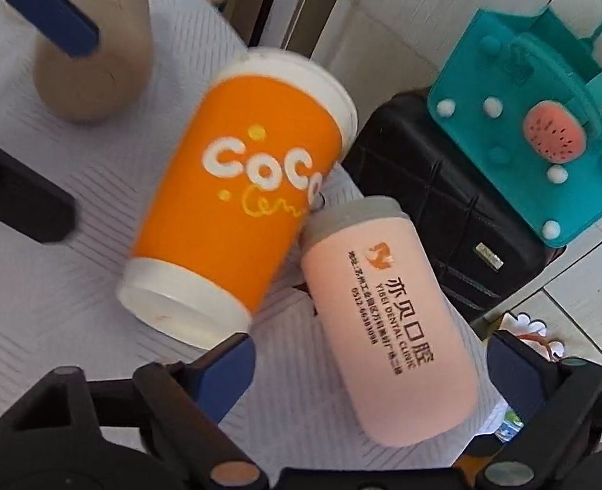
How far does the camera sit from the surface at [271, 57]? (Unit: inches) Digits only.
9.1
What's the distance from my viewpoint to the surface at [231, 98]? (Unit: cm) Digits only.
22.3
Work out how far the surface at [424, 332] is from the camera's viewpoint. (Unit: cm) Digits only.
20.2
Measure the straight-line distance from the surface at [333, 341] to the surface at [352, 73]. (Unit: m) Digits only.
0.818
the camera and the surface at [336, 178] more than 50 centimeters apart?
no
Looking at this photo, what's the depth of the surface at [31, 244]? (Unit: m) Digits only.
0.221
